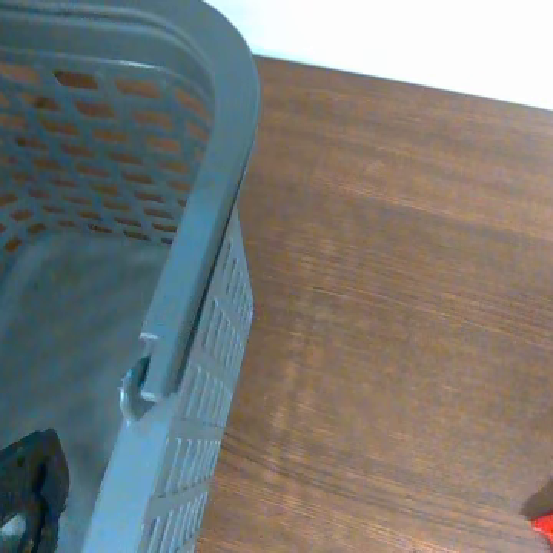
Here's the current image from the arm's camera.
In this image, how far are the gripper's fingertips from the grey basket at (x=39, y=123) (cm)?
31.2
